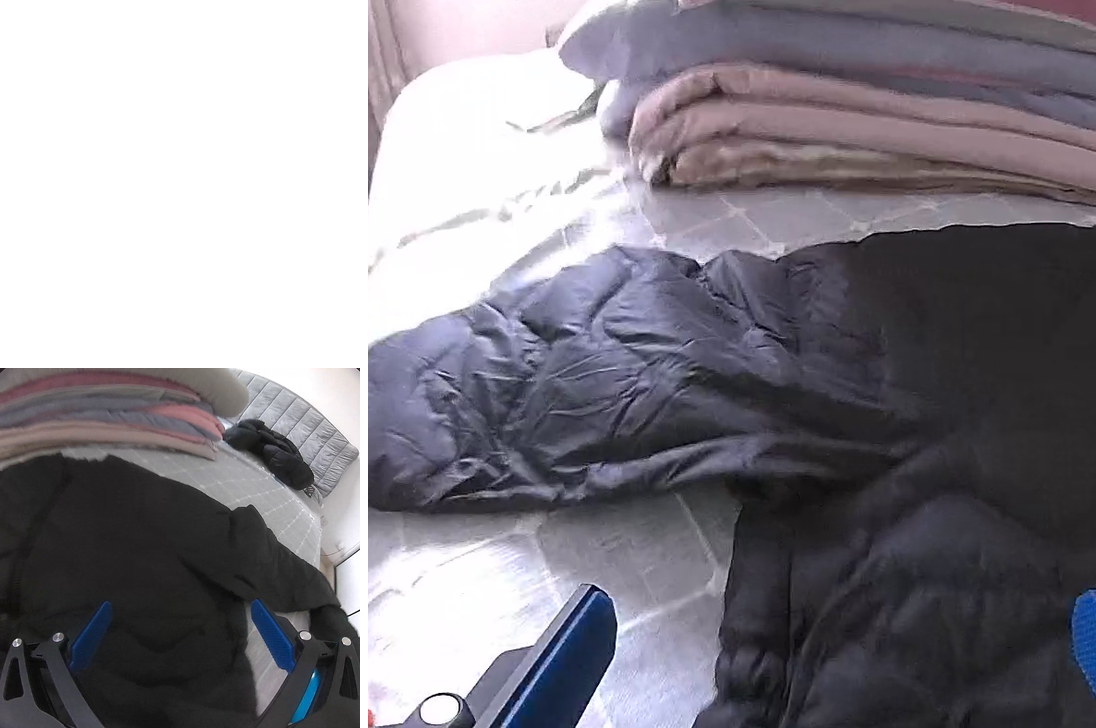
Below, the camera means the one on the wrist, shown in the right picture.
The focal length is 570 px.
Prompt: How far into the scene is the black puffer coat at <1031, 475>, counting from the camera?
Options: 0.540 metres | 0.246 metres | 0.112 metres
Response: 0.246 metres

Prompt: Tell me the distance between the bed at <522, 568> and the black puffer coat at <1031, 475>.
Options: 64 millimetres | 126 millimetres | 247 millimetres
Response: 247 millimetres

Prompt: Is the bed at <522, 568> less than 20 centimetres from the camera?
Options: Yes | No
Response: No

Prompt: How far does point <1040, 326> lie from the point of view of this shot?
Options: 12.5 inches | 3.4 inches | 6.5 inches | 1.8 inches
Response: 12.5 inches

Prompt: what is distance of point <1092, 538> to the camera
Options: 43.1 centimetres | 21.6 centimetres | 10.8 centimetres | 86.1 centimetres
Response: 21.6 centimetres

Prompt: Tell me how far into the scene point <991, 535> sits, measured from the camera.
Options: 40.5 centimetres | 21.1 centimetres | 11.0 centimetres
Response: 21.1 centimetres

